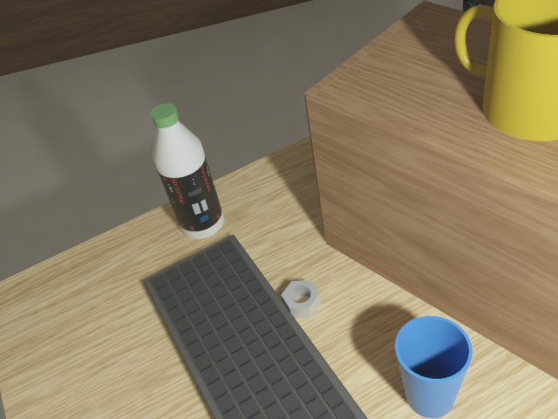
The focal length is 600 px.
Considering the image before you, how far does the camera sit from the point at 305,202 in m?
0.82

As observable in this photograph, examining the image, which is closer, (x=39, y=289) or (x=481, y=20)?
(x=481, y=20)

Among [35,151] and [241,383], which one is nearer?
[241,383]

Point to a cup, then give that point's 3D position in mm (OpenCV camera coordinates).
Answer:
(432,359), at (154, 150, 601)

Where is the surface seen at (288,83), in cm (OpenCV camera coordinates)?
(4.0, -55.1, 262.9)

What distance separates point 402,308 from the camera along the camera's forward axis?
68.4cm

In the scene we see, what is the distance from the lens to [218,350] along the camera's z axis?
662 millimetres

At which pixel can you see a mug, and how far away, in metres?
(518, 66), 0.474 metres

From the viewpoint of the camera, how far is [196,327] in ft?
2.25

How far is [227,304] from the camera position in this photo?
703 mm

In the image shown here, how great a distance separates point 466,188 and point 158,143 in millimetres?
362

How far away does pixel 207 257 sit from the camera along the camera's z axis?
2.503 ft

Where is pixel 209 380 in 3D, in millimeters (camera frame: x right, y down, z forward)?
(-74, 181, 638)

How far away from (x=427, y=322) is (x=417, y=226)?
98 millimetres

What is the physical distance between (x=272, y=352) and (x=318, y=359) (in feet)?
0.17

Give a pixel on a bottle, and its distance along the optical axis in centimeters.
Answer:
[185,175], 72.4 centimeters

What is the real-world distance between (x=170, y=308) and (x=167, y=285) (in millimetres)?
35

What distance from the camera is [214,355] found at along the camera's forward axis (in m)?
0.66

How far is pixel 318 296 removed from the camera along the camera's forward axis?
27.21 inches

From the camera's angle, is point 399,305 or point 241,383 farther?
point 399,305

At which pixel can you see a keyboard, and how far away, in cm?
[245, 340], 66.5 cm
